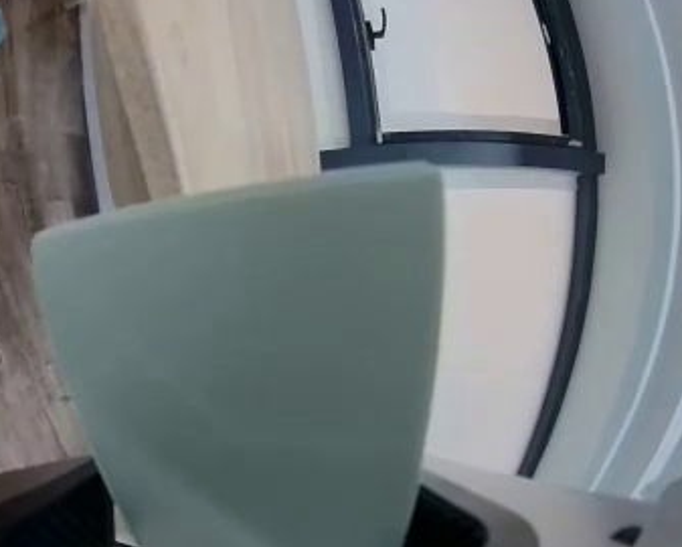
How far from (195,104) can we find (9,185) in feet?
2.788

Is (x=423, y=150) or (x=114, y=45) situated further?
(x=423, y=150)

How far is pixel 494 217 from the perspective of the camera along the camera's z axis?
1.168 m

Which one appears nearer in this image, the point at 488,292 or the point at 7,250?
the point at 7,250

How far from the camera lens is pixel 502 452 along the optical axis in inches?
54.50

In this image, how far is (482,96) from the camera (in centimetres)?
106.6

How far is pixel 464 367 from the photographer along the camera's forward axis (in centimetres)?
128.8

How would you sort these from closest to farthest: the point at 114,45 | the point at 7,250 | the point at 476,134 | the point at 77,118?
the point at 114,45, the point at 7,250, the point at 77,118, the point at 476,134

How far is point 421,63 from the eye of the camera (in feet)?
3.433

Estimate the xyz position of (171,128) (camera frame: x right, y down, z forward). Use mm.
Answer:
(-48, -46, 79)

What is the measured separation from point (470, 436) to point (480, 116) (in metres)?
1.344

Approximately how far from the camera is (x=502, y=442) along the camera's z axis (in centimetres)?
137.3

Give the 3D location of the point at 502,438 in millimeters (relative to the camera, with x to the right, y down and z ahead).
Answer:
(831, 761, 1367)

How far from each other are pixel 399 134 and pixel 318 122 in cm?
28.0

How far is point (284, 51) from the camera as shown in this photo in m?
0.338

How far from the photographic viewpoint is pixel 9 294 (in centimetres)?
45.4

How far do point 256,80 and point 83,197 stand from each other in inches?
36.82

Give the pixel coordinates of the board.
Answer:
(247, 341)
